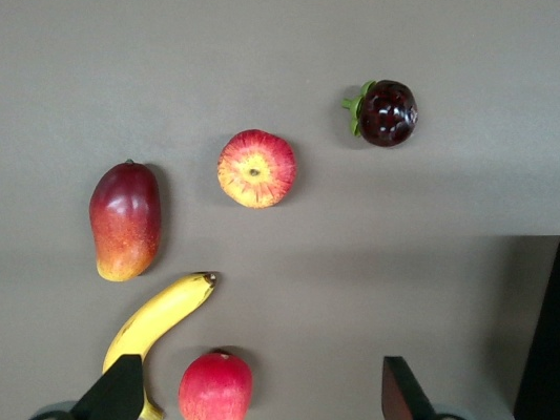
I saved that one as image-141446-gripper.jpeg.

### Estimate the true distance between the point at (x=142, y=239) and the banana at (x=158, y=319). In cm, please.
About 8.6 cm, straight-line.

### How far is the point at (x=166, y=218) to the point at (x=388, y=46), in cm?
It comes to 29.1 cm.

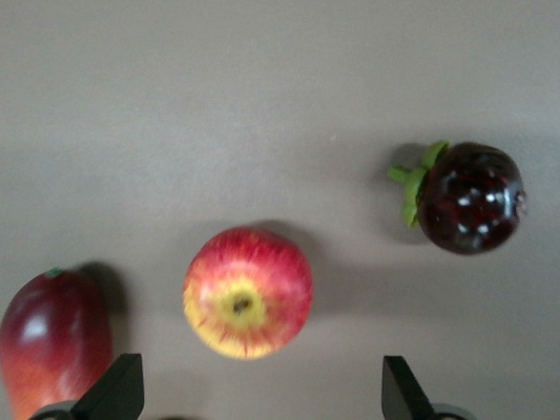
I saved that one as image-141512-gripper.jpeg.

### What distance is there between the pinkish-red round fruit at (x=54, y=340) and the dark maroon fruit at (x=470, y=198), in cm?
24.9 cm

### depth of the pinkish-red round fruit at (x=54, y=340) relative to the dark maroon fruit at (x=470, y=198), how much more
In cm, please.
3.4 cm behind.

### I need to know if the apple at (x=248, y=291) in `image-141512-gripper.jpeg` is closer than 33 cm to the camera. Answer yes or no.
yes

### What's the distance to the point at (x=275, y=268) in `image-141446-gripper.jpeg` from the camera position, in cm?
It's 44.4 cm away.

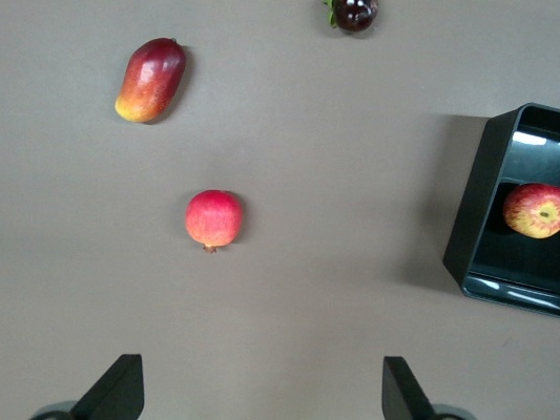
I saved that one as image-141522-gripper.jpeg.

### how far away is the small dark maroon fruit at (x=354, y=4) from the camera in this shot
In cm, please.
Roughly 50.2 cm.

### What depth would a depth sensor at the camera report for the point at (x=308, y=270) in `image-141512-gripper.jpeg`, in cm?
Approximately 23.1 cm.

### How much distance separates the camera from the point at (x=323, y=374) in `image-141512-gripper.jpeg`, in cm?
Close to 28.0 cm.

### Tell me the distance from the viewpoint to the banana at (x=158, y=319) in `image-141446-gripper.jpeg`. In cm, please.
Around 41.6 cm.

